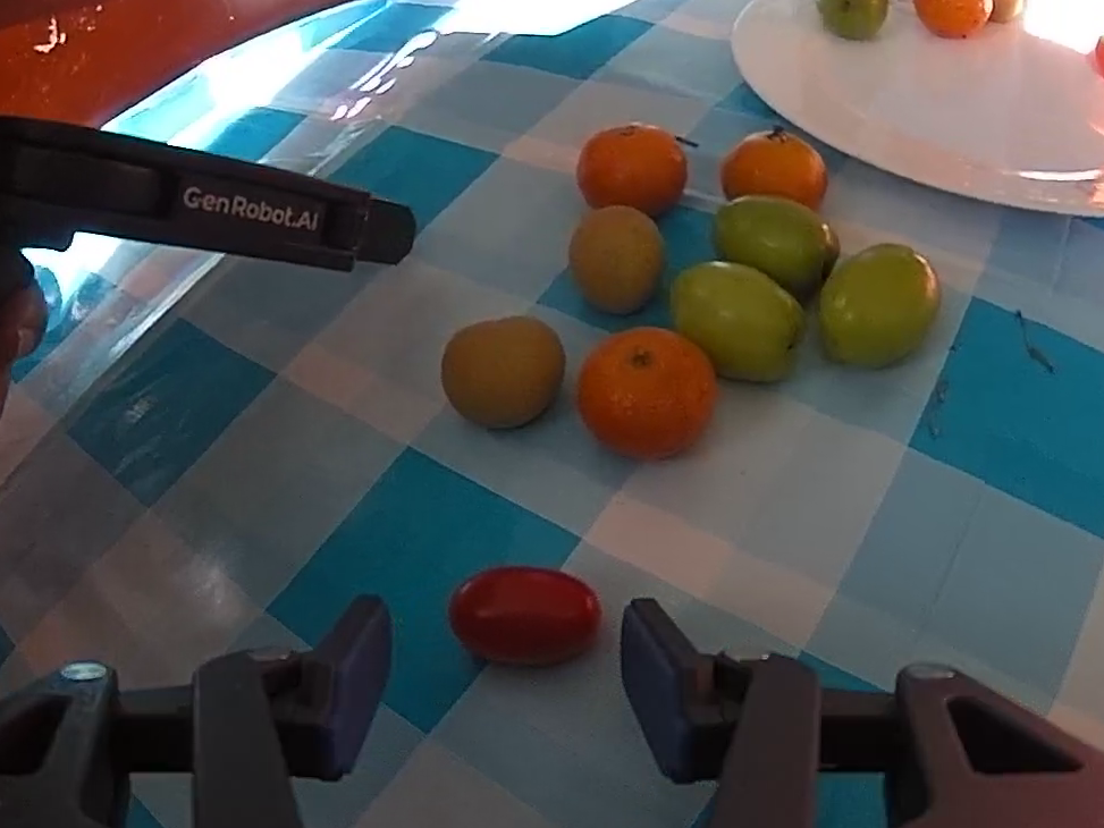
**I'd like to know the width of the red tomato @ (510, 615). In m, please. A rough figure will do.**
roughly 0.02m

**Find the depth of the green fruit @ (736, 313). In m, please. A rough figure will do.**
roughly 0.19m

**The plate — depth? In m, please. A rough figure will do.**
roughly 0.25m

**Sanity check: how long is the red tomato @ (510, 615) really? In m, please. A rough figure will do.**
roughly 0.03m

**What's the z-distance of the red tomato @ (510, 615) from the camera? In m, please. A rough figure will do.**
roughly 0.17m

